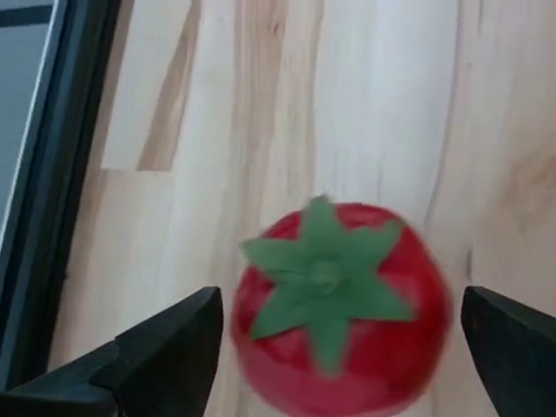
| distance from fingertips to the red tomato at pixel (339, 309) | 0.5 cm |
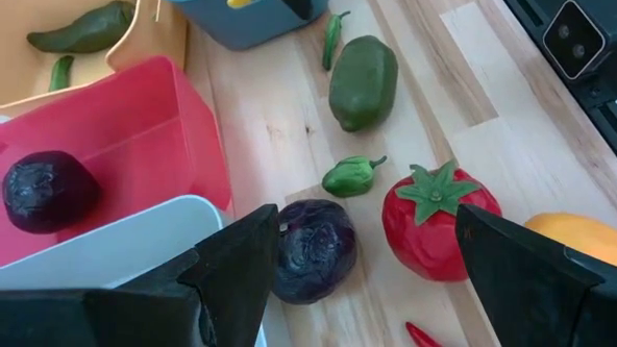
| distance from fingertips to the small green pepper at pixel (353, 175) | 13.3 cm |
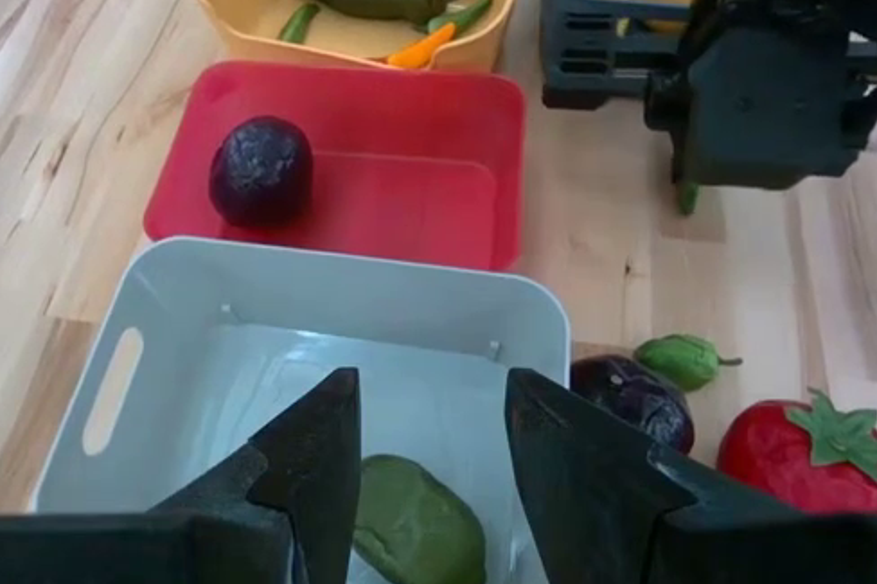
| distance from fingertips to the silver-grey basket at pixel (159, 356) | 21.3 cm |
